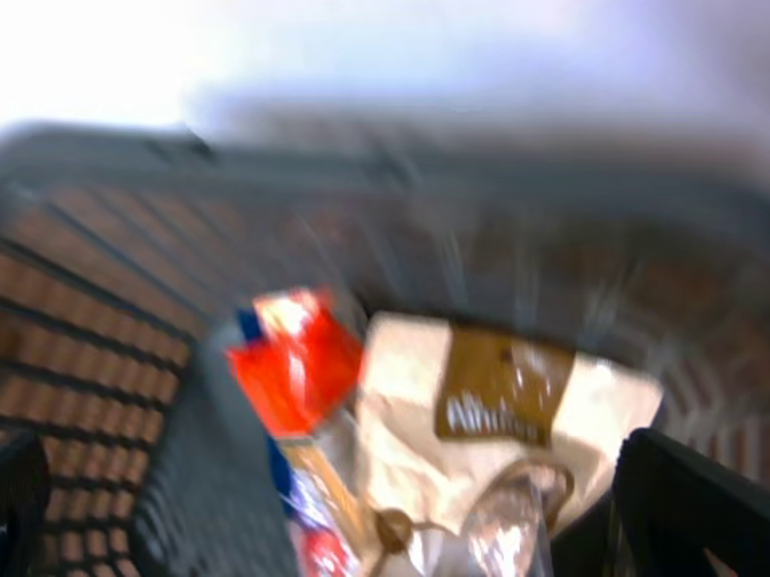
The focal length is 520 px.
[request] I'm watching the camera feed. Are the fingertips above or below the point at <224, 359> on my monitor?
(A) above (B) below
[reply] B
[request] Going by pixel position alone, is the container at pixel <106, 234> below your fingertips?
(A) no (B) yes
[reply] A
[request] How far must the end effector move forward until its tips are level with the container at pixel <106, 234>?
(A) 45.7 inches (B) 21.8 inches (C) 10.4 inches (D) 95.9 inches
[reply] C
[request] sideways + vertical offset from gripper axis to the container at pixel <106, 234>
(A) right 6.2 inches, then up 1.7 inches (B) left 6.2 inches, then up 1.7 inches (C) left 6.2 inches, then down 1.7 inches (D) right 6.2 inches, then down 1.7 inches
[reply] C
